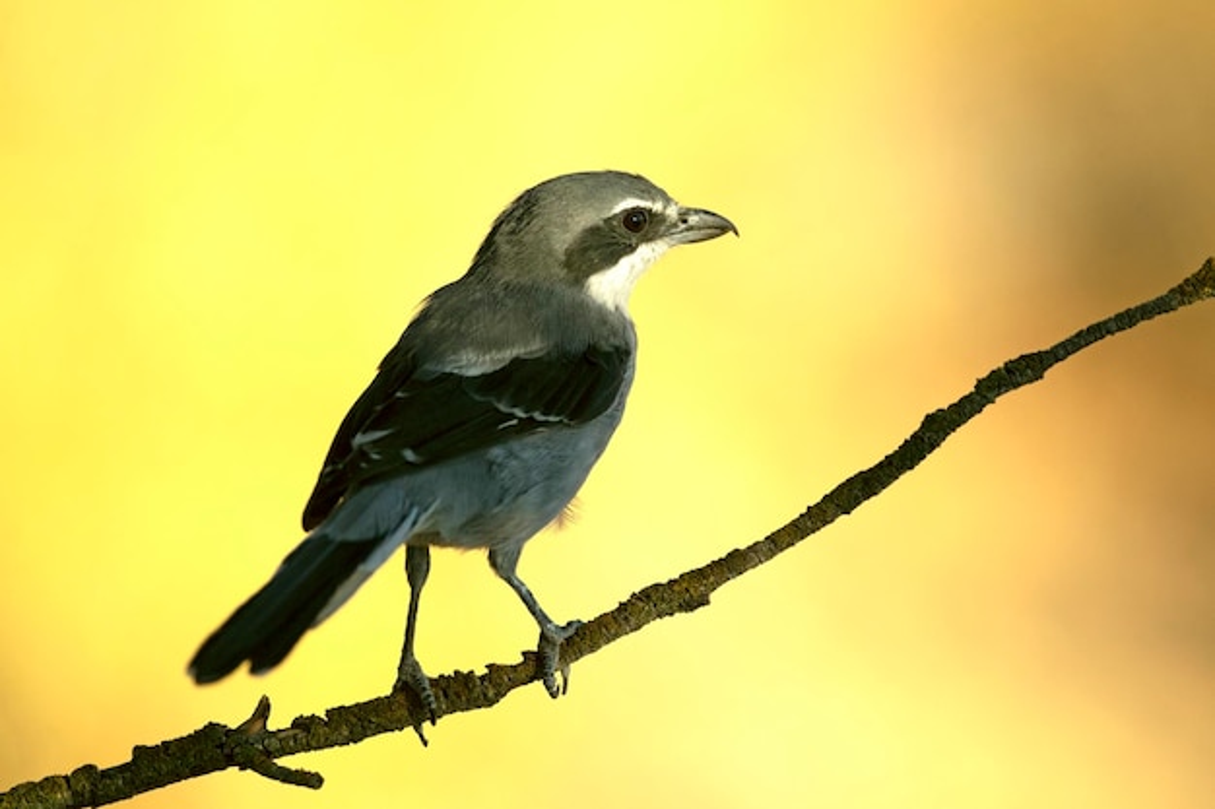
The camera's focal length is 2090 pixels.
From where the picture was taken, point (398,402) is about 21.2 inches away.
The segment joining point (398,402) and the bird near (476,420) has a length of 0.8 inches.
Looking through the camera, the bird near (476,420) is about 21.2 inches away.
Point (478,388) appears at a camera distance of 21.6 inches.
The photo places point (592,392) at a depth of 22.5 inches.
